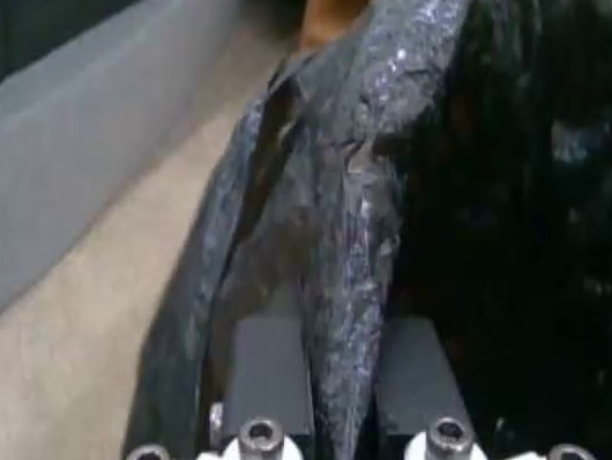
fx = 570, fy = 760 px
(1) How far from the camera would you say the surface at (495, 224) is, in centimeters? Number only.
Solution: 19.5
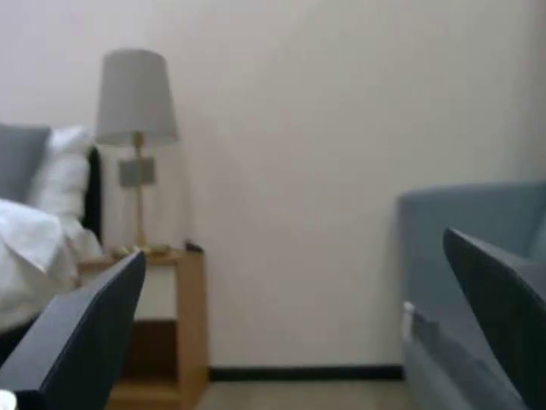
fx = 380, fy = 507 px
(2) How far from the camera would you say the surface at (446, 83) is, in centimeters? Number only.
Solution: 154.7
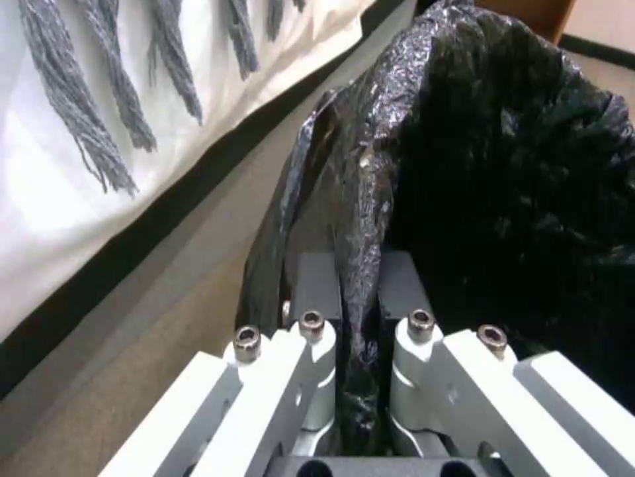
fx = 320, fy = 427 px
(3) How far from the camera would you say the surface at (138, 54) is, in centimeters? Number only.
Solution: 22.6
